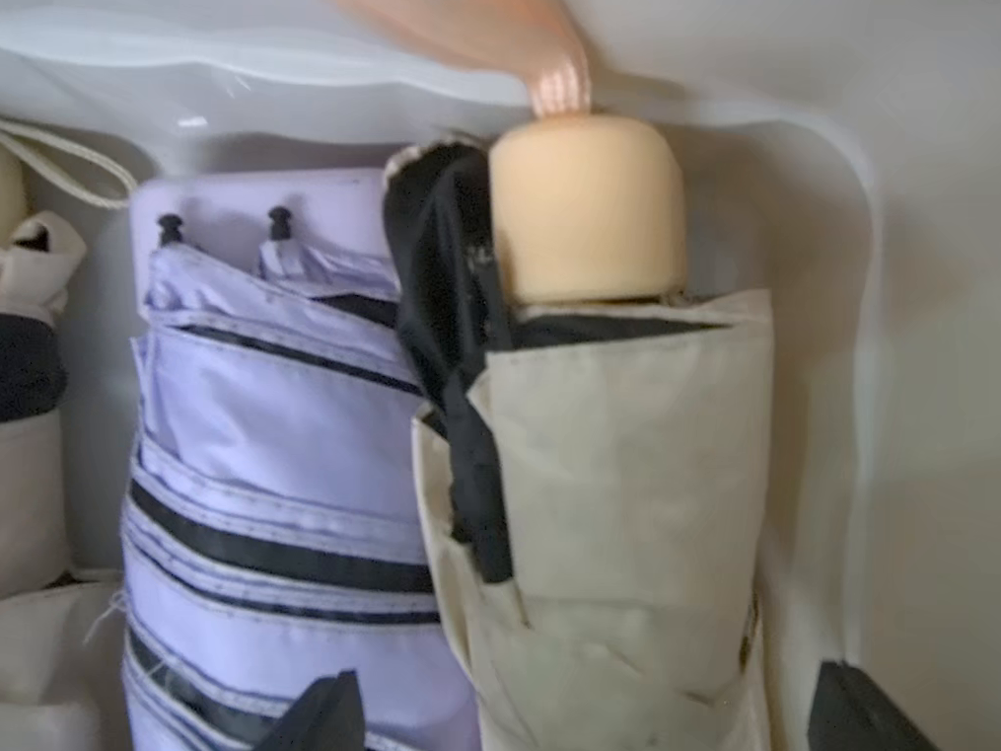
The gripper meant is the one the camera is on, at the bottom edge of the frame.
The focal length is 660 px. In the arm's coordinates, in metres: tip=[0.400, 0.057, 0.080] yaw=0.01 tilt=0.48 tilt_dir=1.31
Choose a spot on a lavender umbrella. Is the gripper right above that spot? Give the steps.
Lavender umbrella: pixel (276, 470)
Where the gripper would land: (585, 709)
Gap right in the picture ≈ -0.049 m
Gap up in the picture ≈ 0.028 m
Picture right, in the arm's axes = (cos(yaw), sin(yaw)) = (cos(0.01), sin(0.01)) = (1.000, 0.010)
Picture up, in the arm's axes = (-sin(yaw), cos(yaw)) = (-0.010, 1.000)
Move = gap right * picture right + gap up * picture up = -0.049 * (1.000, 0.010) + 0.028 * (-0.010, 1.000) = (-0.049, 0.028) m
Target = tip + move = (0.400, 0.057) + (-0.049, 0.028) = (0.351, 0.085) m
Distance to move = sqrt((-0.049)^2 + 0.028^2) = 0.056 m
Lined up (within 0.02 m)? 0.056 >= 0.02, so no
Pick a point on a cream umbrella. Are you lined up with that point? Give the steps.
Cream umbrella: pixel (626, 519)
Where the gripper would land: (585, 709)
Gap right in the picture ≈ 0.005 m
Gap up in the picture ≈ 0.026 m
Picture right, in the arm's axes = (cos(yaw), sin(yaw)) = (cos(0.01), sin(0.01)) = (1.000, 0.010)
Picture up, in the arm's axes = (-sin(yaw), cos(yaw)) = (-0.010, 1.000)
Move = gap right * picture right + gap up * picture up = 0.005 * (1.000, 0.010) + 0.026 * (-0.010, 1.000) = (0.005, 0.026) m
Target = tip + move = (0.400, 0.057) + (0.005, 0.026) = (0.405, 0.083) m
Distance to move = sqrt(0.005^2 + 0.026^2) = 0.026 m
Lined up (within 0.02 m)? 0.026 >= 0.02, so no
